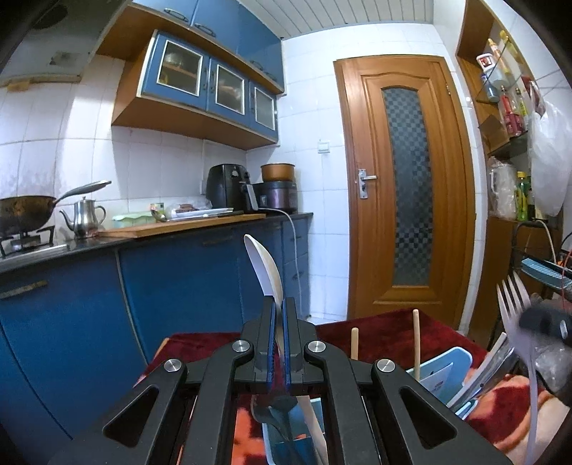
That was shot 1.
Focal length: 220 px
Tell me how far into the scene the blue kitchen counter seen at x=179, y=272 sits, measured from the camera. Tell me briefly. 0.614 meters from the camera.
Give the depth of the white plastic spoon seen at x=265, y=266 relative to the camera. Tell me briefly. It's about 0.123 meters away.
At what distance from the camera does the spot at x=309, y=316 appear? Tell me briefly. Around 1.634 meters.
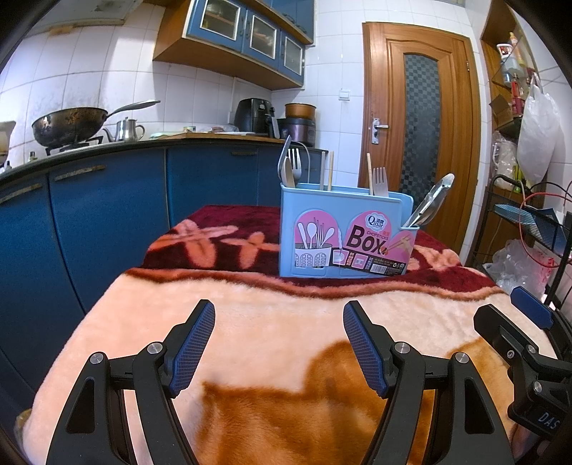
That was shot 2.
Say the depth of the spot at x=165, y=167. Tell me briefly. Its depth is about 0.599 meters.
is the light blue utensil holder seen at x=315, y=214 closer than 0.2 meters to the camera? No
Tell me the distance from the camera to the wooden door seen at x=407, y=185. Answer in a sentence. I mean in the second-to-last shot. The camera is 1.141 meters from the wooden door seen at x=407, y=185.
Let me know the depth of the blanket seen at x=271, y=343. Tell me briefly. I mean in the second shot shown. About 0.169 meters.
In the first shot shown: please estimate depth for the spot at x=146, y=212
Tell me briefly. It's about 0.857 meters away.
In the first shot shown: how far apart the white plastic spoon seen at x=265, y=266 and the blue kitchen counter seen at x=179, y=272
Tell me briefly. Around 0.579 meters.
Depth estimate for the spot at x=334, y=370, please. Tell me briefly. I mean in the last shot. Around 0.144 meters.
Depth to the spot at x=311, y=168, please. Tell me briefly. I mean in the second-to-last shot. Around 1.452 meters.
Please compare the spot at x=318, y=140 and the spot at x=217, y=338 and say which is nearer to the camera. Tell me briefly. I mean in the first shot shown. The nearer one is the spot at x=217, y=338.
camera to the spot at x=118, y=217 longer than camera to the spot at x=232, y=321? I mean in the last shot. Yes
